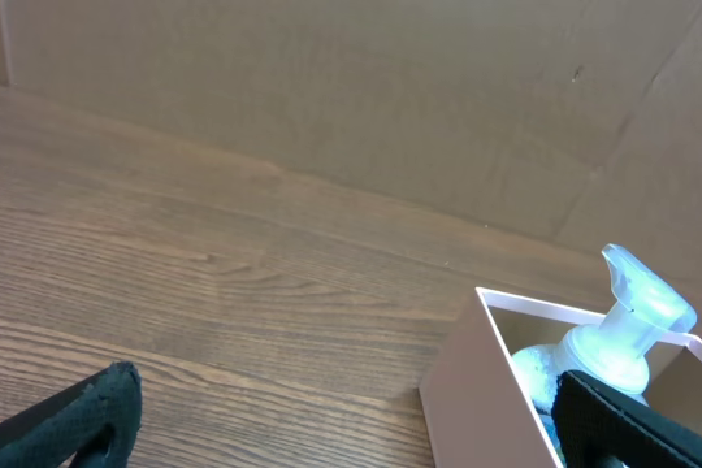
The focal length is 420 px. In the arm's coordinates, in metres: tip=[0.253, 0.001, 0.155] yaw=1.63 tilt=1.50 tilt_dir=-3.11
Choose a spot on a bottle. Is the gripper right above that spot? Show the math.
Bottle: at (602, 350)
Where the gripper would land: below the picture
Gap right in the picture ≈ 0.144 m
Gap up in the picture ≈ 0.087 m
Picture right, in the arm's axes = (cos(yaw), sin(yaw)) = (cos(1.63), sin(1.63)) = (-0.059, 0.998)
Picture up, in the arm's axes = (-sin(yaw), cos(yaw)) = (-0.998, -0.059)
Move = gap right · picture right + gap up · picture up = 0.144 · (-0.059, 0.998) + 0.087 · (-0.998, -0.059) = (-0.095, 0.139) m
Goal = tip + move = (0.253, 0.001) + (-0.095, 0.139) = (0.158, 0.140) m
Distance to move = √((-0.095)² + 0.139²) = 0.168 m
Lined up (within 0.02 m)? 0.168 ≥ 0.02, so no
